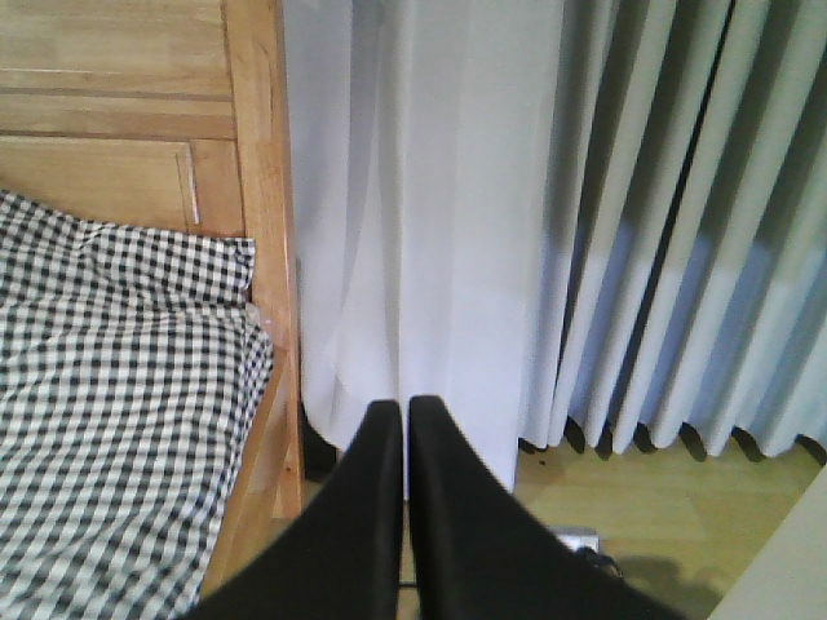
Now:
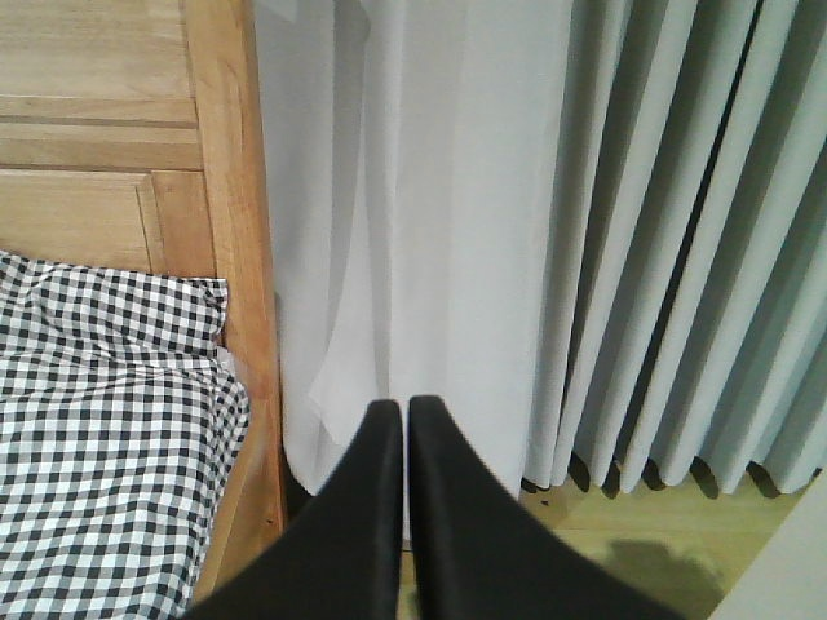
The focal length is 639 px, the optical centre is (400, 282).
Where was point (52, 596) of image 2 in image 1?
[115, 485]
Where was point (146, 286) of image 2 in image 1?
[183, 243]
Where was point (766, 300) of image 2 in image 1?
[749, 272]
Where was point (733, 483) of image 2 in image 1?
[719, 447]
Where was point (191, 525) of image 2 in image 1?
[229, 437]
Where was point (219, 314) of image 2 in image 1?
[247, 271]
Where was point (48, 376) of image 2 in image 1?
[101, 316]
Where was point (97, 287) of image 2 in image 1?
[141, 243]
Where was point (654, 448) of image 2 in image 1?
[644, 413]
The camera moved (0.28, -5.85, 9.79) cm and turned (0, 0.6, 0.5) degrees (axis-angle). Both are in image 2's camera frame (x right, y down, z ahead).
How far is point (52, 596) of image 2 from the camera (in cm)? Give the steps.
Same point in image 1: (115, 485)
Lens distortion: small
Without the rotation = (115, 485) rotated by (0, -0.6, -0.5) degrees = (109, 488)
Shift in y = 488 - 596 = -108 px
Pixels from centre = 488 - 282 = 206 px
Depth = (focal length × move down - pixels from centre × move ahead) / shift = (639 × (-5.85) - 206 × 9.79) / (-108) = (-3738.15 - 2016.74) / (-108) = -5754.89 / (-108) = 53.3 cm
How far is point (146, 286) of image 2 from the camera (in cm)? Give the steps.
Same point in image 1: (183, 243)
Lens distortion: small
Without the rotation = (183, 243) rotated by (0, -0.6, -0.5) degrees = (175, 245)
Shift in y = 245 - 286 = -41 px
Pixels from centre = 245 - 282 = -37 px
Depth = (focal length × move down - pixels from centre × move ahead) / shift = (639 × (-5.85) - (-37) × 9.79) / (-41) = (-3738.15 - (-362.23)) / (-41) = -3375.92 / (-41) = 82.3 cm
